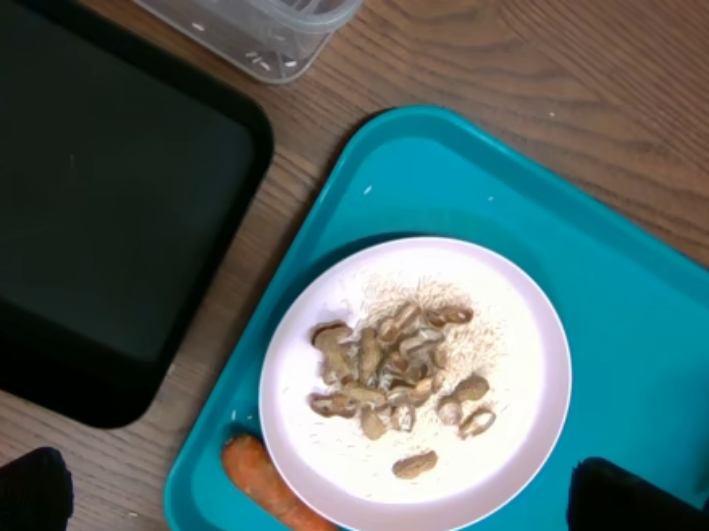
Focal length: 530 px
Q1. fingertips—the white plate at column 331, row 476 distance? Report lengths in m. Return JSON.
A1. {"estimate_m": 0.243}

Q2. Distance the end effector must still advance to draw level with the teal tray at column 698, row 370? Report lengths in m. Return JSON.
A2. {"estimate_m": 0.217}

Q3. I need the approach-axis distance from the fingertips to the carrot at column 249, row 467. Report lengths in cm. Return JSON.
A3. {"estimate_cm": 15.1}

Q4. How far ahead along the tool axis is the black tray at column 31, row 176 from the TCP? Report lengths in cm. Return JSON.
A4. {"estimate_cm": 20.8}

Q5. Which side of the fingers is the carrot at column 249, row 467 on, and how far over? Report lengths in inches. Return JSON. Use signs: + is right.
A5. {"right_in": -1.6}

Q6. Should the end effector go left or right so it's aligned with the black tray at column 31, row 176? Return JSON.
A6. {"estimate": "left"}

